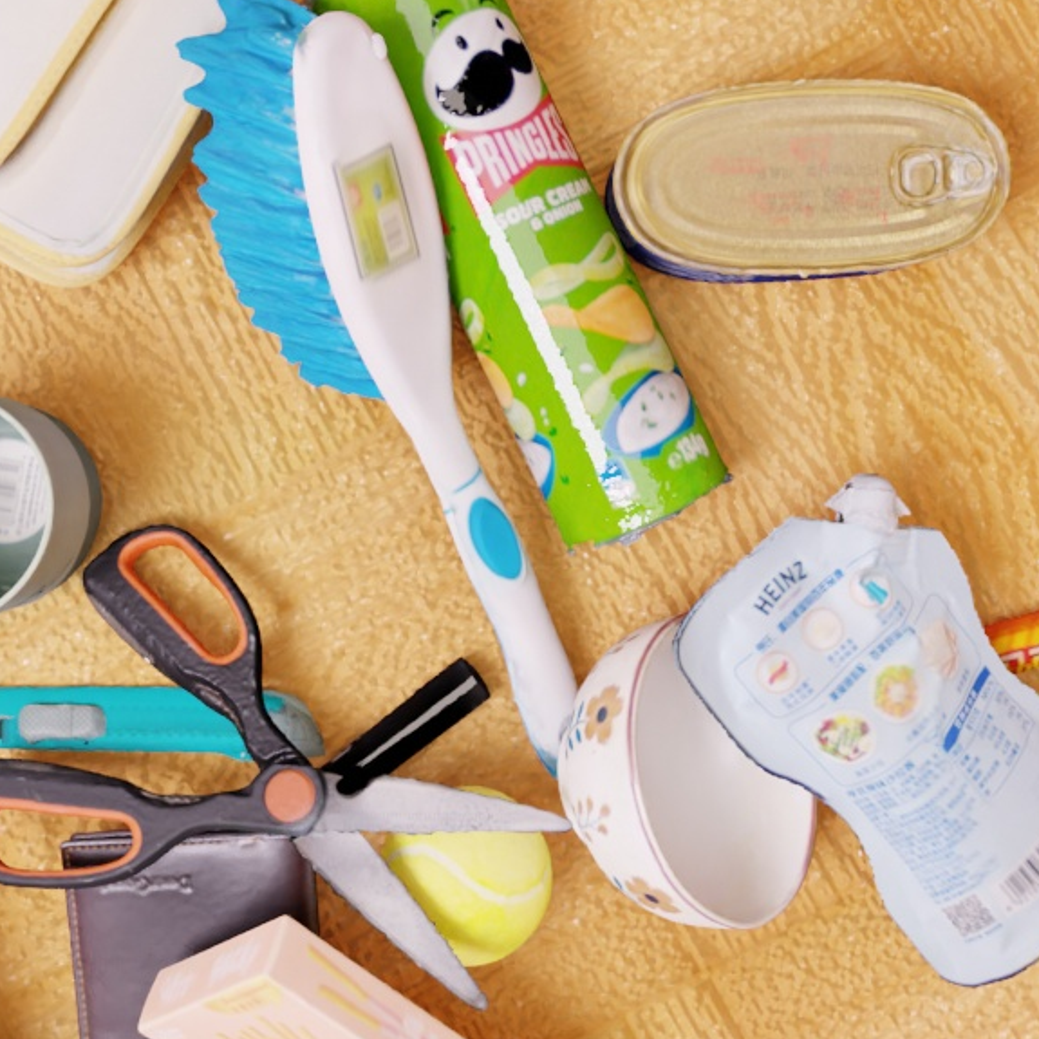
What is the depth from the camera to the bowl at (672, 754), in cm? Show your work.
Edges: (588, 674), (772, 920)
Actual size across the line of sight ~ 11.4 cm
Size in pixels = sqrt((772 - 588)**2 + (920 - 674)**2) = 307 px
Focal length ~ 1660 px
Depth = focal length * actual size / size in pixels = 1660 * 11.4 / 307 = 61.6 cm
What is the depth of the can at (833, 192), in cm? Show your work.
Edges: (605, 190), (1009, 169)
Actual size across the line of sight ~ 15.6 cm
Size in pixels = sqrt((1009 - 605)**2 + (190 - 169)**2) = 405 px
Depth = focal length * actual size / size in pixels = 1660 * 15.6 / 405 = 63.9 cm
